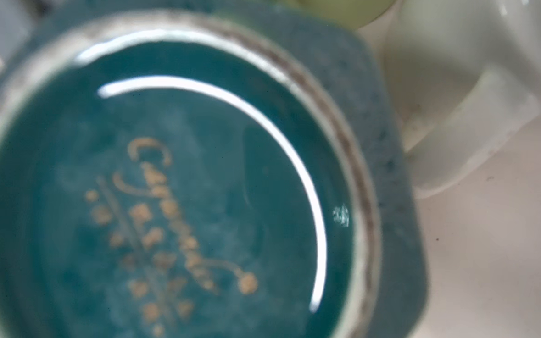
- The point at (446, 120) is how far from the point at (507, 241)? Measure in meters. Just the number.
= 0.096
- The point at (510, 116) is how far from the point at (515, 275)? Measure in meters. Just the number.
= 0.102
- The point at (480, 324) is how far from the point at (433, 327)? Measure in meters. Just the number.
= 0.022
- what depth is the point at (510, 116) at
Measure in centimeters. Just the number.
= 7.5
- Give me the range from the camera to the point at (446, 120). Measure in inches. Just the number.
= 3.2
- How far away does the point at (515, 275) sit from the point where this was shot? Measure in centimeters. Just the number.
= 13.6
